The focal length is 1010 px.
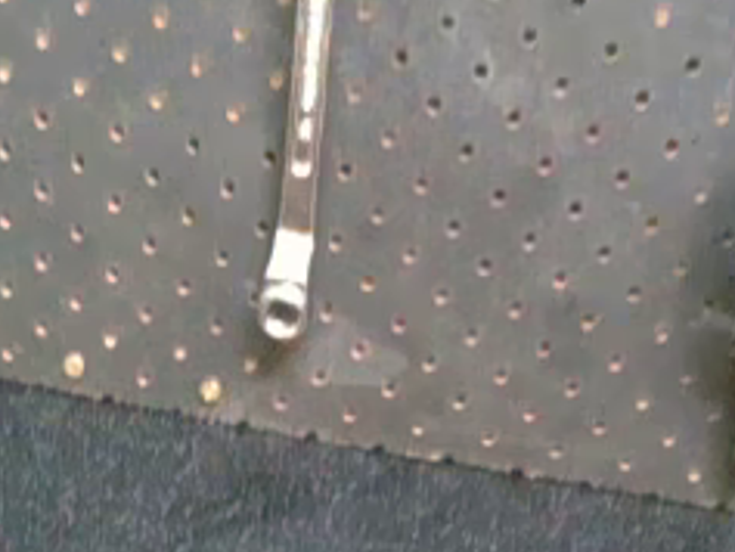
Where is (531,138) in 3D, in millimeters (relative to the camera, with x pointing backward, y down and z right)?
(-326, -44, 53)

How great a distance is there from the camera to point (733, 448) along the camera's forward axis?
35.6 centimetres

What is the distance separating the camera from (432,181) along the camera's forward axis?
0.335 metres

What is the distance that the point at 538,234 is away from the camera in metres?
0.336

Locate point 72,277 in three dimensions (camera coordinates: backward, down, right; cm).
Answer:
(-36.4, 0.1, -10.5)

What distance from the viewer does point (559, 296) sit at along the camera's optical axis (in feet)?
1.126

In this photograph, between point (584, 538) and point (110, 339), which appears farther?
point (110, 339)

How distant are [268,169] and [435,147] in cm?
5.7

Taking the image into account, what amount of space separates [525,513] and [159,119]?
0.184 m

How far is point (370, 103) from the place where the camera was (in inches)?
12.94

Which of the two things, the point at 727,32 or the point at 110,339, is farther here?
the point at 110,339

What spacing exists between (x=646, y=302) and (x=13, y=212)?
0.221 meters

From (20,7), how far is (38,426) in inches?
5.60

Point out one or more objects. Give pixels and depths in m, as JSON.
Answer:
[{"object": "hanging wrench", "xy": [314, 60], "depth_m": 0.323}]

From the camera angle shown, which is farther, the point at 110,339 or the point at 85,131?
the point at 110,339

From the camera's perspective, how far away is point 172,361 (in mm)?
371

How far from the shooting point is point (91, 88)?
0.339 metres

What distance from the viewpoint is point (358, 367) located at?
363 mm
